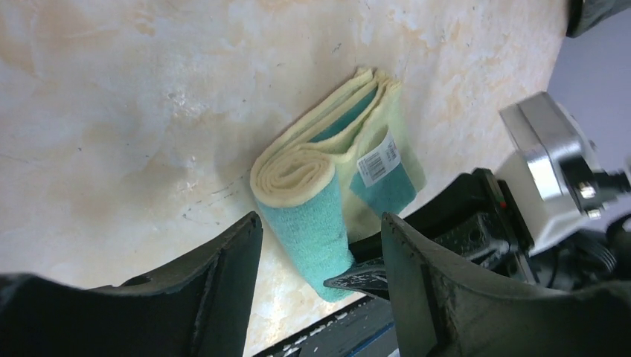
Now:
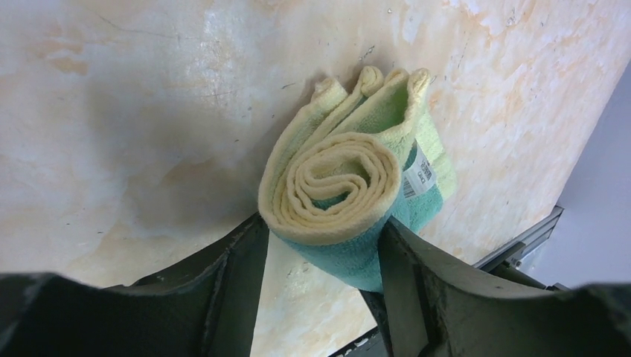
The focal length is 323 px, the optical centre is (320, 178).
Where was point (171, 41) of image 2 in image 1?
[207, 21]
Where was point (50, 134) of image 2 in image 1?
[127, 74]
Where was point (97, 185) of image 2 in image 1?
[150, 118]
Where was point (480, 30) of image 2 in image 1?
[419, 43]
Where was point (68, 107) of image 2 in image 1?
[140, 57]
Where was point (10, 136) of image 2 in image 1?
[104, 72]
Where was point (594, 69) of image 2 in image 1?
[518, 88]
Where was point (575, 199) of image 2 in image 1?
hidden
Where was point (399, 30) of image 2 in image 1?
[358, 34]
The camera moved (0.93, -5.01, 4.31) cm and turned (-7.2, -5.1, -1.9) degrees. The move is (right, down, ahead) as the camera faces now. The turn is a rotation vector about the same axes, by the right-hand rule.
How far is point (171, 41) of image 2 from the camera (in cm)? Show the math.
Same point in image 1: (207, 21)
Lens distortion: small
Without the rotation = (207, 21) rotated by (7.2, 5.1, 1.9) degrees = (238, -31)
Disparity in y = -31 − 41 = -72 px
Pixels from centre = -31 − 178 = -209 px
Depth = (focal length × move down − pixels from centre × move ahead) / disparity = (323 × (-5.01) − (-209) × 4.31) / (-72) = (-1618.23 − (-900.79)) / (-72) = -717.44 / (-72) = 10.0 cm
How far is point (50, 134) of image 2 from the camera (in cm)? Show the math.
Same point in image 1: (127, 74)
Lens distortion: small
Without the rotation = (127, 74) rotated by (7.2, 5.1, 1.9) degrees = (160, 27)
Disparity in x = 160 − 50 = 110 px
Pixels from centre = 160 − 320 = -160 px
Depth = (focal length × move right − pixels from centre × move ahead) / disparity = (323 × 0.93 − (-160) × 4.31) / 110 = (300.39 − (-689.6)) / 110 = 989.99 / 110 = 9.0 cm
